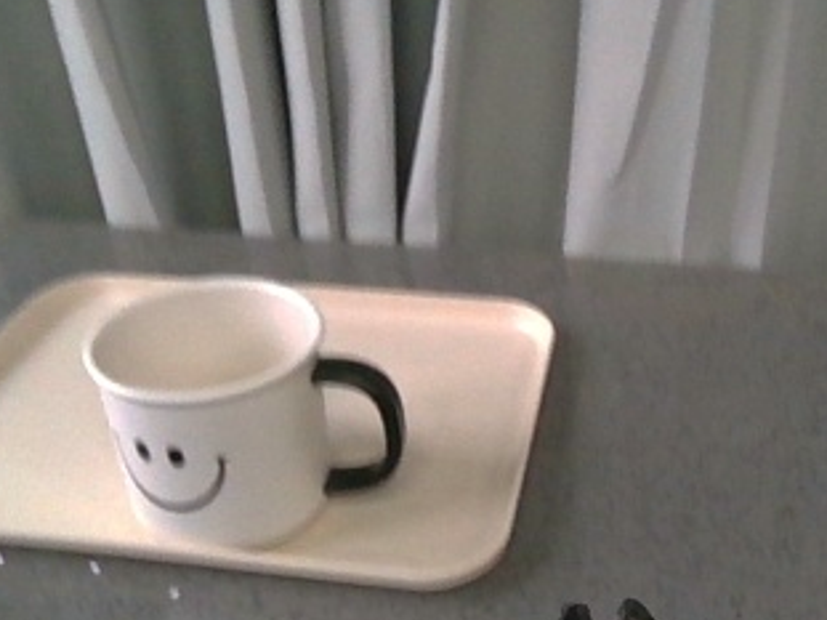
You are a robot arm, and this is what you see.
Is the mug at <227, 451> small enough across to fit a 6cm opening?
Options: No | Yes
No
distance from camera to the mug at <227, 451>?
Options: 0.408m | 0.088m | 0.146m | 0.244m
0.408m
